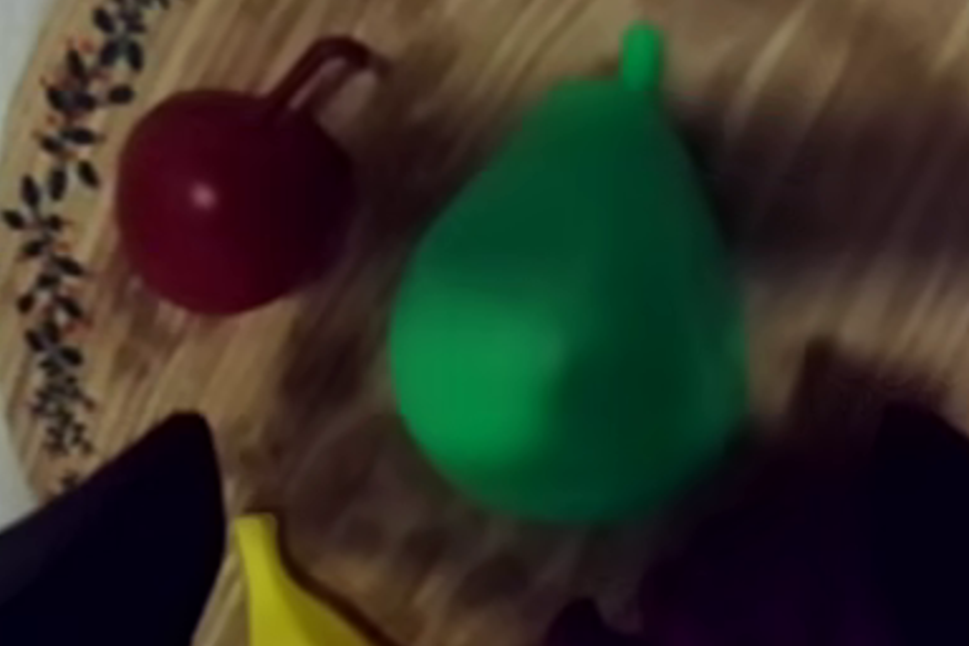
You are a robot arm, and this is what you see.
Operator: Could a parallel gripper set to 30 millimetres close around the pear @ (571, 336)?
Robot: No.
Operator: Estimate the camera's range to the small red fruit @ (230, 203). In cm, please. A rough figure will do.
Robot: Somewhere near 19 centimetres.
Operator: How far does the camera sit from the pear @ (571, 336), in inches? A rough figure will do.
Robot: Depth: 6 inches.
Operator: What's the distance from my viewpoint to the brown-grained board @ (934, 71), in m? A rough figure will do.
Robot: About 0.19 metres from the camera.
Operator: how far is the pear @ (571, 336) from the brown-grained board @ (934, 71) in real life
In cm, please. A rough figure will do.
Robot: It's about 10 centimetres.
